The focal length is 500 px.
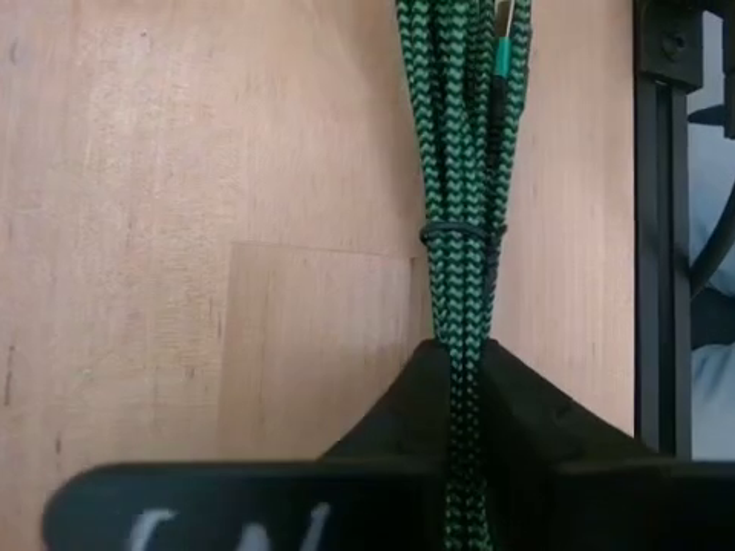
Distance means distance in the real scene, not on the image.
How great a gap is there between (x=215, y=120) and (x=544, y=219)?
0.071m

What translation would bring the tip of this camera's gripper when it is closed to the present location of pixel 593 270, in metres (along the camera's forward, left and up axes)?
(0.003, -0.031, 0.021)

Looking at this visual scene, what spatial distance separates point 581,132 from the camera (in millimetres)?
112

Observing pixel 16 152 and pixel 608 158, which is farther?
pixel 608 158

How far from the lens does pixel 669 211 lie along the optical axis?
0.118m

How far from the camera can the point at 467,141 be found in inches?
3.83

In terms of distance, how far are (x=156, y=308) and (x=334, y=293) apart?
30 mm

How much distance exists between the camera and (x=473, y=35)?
100 mm

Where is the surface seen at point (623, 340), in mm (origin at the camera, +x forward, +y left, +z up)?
(112, -61, -15)

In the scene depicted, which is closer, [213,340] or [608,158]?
[213,340]

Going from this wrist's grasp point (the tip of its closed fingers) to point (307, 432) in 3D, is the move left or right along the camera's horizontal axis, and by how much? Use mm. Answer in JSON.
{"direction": "left", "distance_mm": 32}

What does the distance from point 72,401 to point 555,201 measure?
100 mm

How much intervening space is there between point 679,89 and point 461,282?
0.084m

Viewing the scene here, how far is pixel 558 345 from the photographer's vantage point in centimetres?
10.8

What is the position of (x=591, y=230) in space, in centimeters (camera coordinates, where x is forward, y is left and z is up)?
(11.1, -5.2, 1.1)

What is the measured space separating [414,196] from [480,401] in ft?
0.140

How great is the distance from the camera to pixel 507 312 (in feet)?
0.343

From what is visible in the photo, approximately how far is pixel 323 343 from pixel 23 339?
0.047 m

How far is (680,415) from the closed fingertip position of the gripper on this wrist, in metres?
0.058

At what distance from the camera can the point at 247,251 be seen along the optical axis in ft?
0.302

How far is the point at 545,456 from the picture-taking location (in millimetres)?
58

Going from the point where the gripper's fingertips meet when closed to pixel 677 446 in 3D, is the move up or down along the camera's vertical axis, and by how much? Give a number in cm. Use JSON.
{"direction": "down", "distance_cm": 2.2}

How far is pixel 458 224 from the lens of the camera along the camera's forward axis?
0.094 m

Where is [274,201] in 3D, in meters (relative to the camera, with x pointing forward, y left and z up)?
(0.094, 0.017, 0.014)
